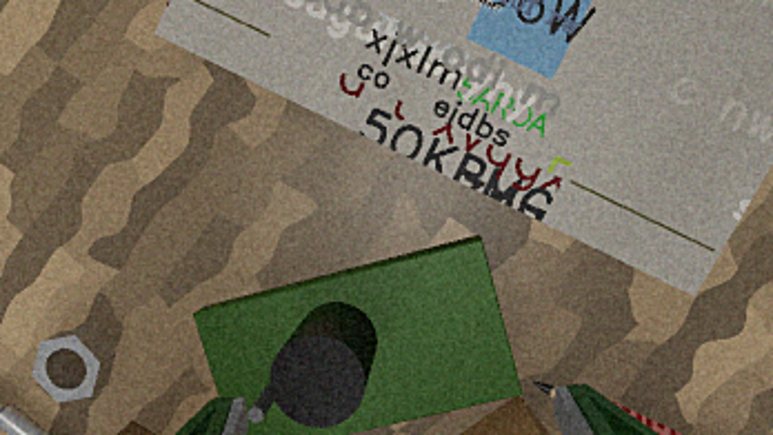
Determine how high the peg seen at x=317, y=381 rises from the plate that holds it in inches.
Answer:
1.3
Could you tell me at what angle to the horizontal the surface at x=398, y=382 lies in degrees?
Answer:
0
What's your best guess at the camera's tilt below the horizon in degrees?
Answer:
82
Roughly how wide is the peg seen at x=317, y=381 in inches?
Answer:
0.9
